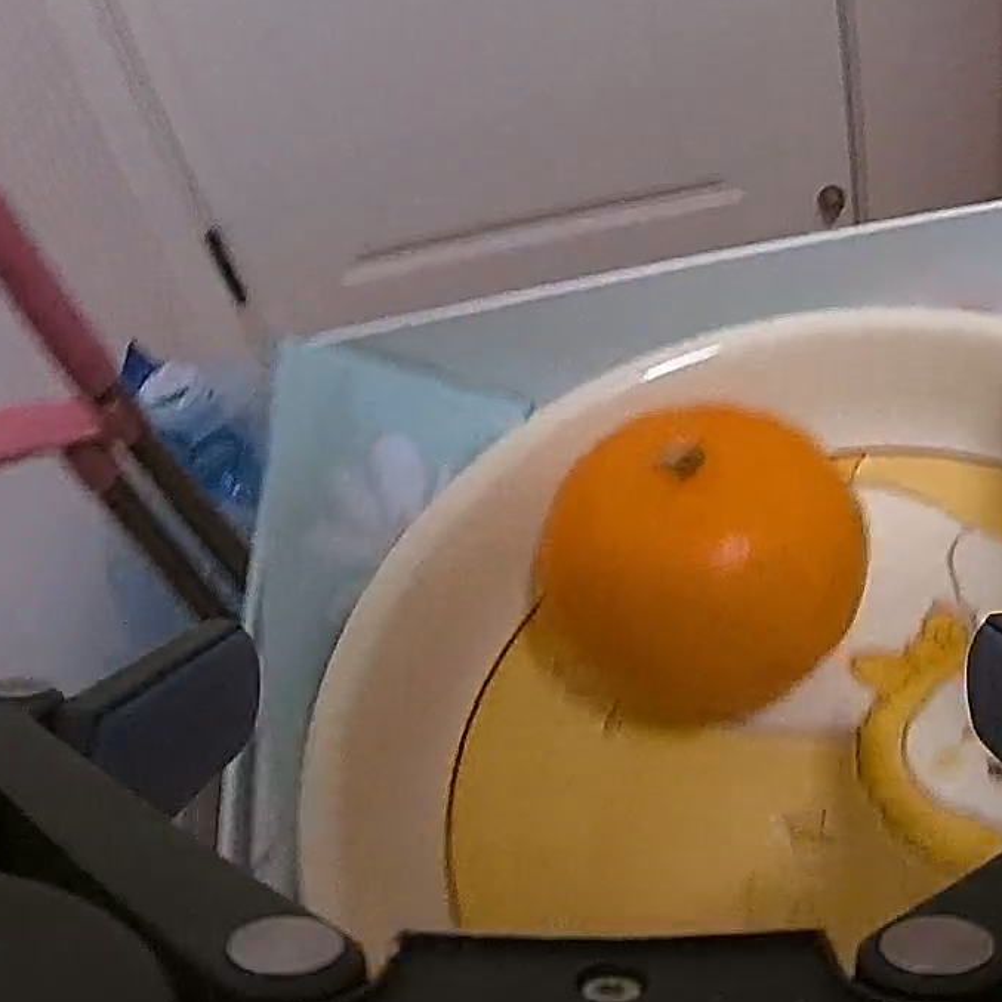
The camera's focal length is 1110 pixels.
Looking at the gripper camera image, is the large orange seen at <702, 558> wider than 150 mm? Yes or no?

no

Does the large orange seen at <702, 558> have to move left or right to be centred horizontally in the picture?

left

